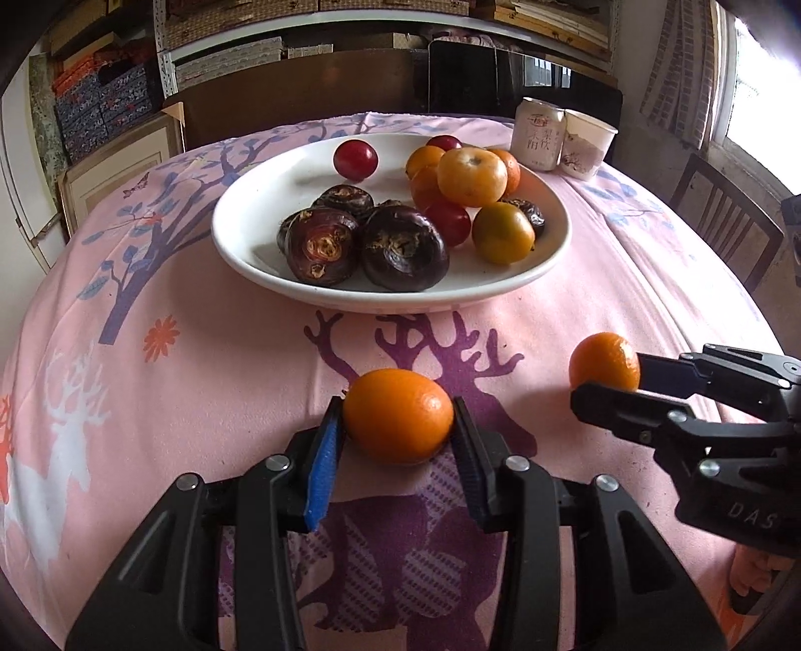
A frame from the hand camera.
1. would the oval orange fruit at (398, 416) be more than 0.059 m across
No
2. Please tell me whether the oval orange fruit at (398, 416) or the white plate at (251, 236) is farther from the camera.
The white plate
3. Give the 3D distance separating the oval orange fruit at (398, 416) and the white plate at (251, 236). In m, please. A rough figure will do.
0.16 m
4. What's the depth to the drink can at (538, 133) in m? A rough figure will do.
0.28 m
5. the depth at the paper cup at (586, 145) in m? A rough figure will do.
0.27 m
